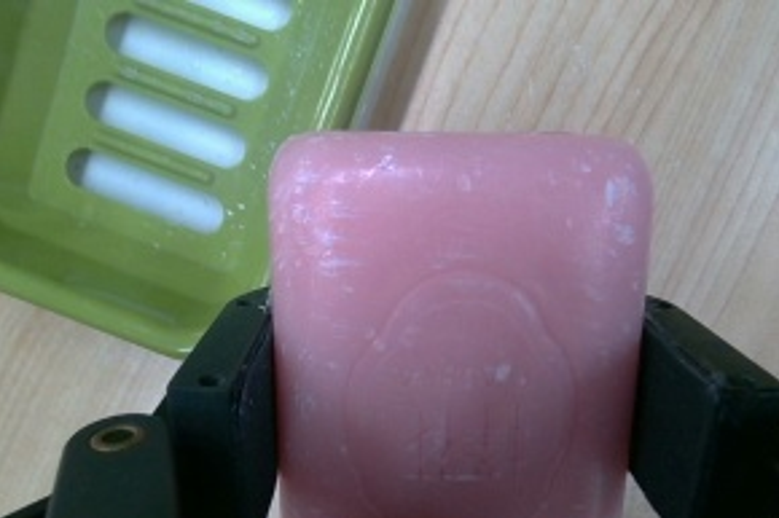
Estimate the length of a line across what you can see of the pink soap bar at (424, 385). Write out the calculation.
Actual size ~ 4.4 cm
Edges: (278, 385), (632, 385)
Apparent size = 632 - 278 = 354 px
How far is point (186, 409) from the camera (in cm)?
6.5
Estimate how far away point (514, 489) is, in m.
0.07
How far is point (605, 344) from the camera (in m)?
0.07
